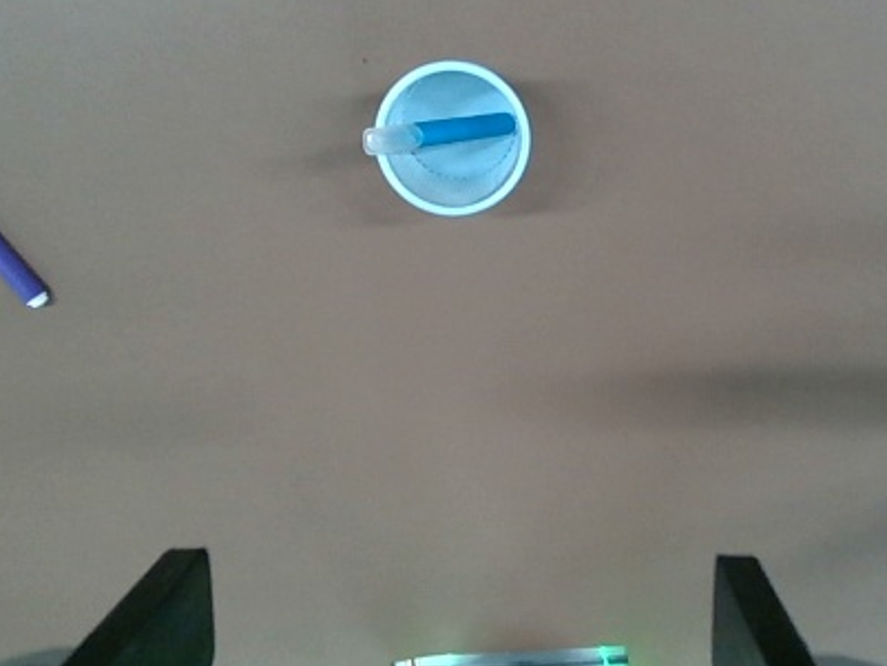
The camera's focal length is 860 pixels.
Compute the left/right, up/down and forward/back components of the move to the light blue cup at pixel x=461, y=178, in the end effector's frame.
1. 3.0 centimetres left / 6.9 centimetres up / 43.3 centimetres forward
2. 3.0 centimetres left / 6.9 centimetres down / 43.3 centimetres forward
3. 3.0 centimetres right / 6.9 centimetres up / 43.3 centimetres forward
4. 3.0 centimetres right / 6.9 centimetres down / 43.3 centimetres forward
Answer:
1
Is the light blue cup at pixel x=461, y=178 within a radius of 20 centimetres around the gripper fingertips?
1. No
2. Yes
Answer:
1
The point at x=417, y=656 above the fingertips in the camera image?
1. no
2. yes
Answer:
1
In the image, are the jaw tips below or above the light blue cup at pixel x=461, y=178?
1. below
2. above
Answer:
1
